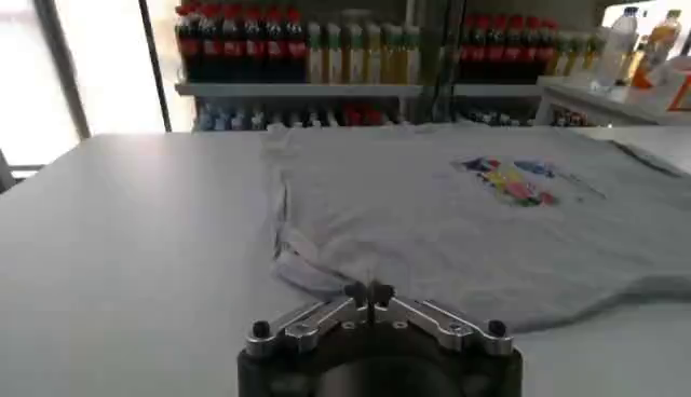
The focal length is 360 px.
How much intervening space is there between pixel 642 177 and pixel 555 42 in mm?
1145

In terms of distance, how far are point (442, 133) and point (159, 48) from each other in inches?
64.60

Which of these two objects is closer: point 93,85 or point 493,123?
point 493,123

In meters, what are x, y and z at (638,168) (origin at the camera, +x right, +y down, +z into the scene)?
(0.426, -0.050, 0.515)

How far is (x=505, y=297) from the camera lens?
0.269m

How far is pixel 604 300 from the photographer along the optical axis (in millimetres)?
267

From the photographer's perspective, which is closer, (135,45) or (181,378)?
(181,378)

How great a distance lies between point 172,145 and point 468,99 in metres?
1.405

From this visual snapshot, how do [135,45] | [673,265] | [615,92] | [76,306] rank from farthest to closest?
[135,45], [615,92], [673,265], [76,306]

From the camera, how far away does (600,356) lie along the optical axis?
0.231 m

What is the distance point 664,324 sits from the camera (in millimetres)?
258

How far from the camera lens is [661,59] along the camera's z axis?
3.483 ft

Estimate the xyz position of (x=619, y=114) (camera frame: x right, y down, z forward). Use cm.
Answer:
(74.4, -24.1, 96.4)

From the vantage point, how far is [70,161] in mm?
463

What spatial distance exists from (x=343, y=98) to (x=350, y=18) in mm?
352

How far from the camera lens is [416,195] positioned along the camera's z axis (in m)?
0.415

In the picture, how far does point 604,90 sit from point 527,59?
39.6 centimetres

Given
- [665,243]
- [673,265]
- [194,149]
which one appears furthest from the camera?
[194,149]

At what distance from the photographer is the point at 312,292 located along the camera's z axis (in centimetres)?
27.0

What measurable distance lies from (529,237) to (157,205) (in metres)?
0.380

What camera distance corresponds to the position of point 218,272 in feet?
0.937

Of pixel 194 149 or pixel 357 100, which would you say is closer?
pixel 194 149

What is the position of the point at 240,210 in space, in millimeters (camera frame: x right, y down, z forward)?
(-111, 8, 370)
